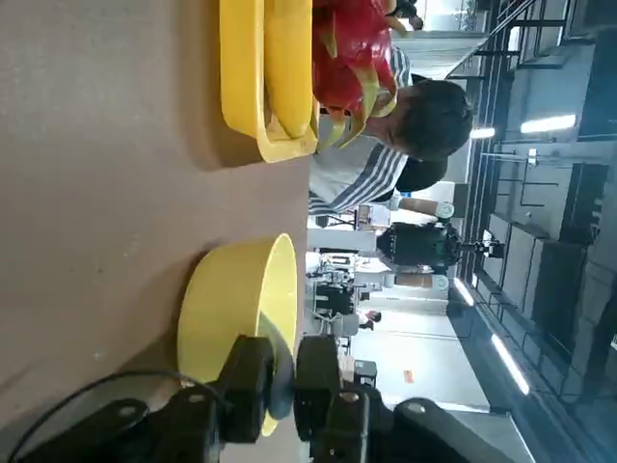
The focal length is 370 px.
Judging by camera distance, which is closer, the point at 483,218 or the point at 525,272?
the point at 525,272

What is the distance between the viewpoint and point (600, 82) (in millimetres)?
4319

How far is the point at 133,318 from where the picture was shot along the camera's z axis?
15.9cm

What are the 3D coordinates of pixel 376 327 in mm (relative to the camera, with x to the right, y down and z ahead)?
(1252, 1776, 7187)

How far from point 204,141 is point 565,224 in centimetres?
562.4

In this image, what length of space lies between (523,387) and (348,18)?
17.986ft

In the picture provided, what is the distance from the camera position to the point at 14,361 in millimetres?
105

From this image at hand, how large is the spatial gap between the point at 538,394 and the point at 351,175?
4.98m

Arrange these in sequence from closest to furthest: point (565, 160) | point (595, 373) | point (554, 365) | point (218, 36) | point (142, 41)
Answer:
1. point (142, 41)
2. point (218, 36)
3. point (595, 373)
4. point (554, 365)
5. point (565, 160)

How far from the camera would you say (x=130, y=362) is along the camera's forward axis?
0.520 ft

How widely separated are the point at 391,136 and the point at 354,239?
145.5 centimetres

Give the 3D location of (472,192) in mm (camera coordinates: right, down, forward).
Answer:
(2916, -777, 6717)

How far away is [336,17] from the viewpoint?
0.32 metres

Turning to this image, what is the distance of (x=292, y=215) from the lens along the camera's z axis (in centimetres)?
50.0

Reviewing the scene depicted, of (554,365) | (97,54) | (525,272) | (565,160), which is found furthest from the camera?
(525,272)

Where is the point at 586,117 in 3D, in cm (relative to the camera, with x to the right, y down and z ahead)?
(332.3, -142.8, 446.2)

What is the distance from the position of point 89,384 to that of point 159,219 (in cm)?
7.5

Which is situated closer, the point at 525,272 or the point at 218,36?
the point at 218,36

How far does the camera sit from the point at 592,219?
4549 millimetres

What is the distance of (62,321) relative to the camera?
0.394 feet

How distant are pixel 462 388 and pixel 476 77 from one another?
544.0 cm

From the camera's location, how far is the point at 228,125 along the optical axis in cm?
25.1

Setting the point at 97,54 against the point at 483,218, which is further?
the point at 483,218
